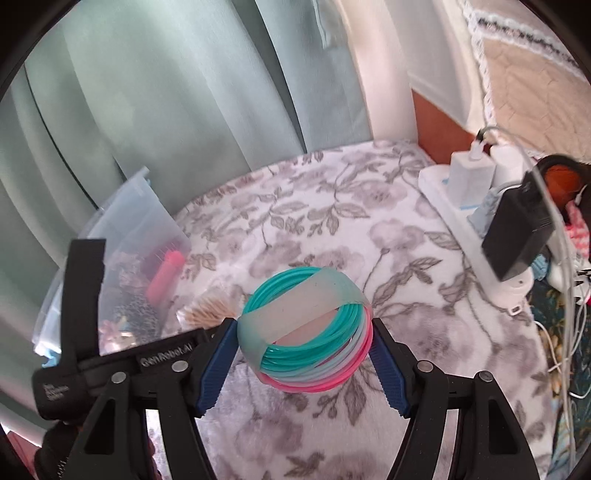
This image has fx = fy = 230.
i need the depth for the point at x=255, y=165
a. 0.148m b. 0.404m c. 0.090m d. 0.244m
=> b. 0.404m
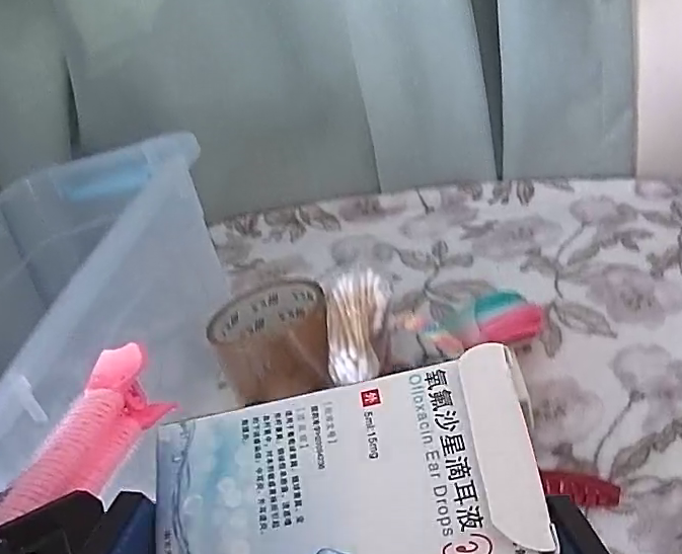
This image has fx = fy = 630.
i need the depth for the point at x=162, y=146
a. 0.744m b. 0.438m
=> b. 0.438m
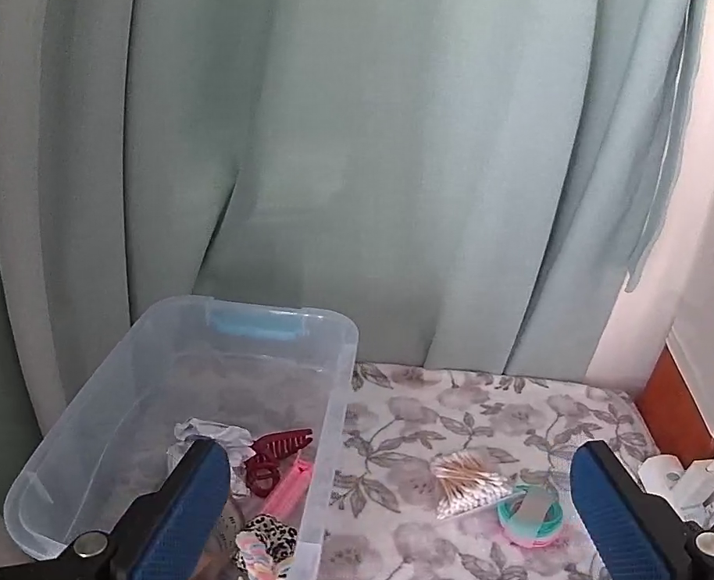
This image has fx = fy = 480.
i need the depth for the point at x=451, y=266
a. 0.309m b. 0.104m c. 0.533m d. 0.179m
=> c. 0.533m
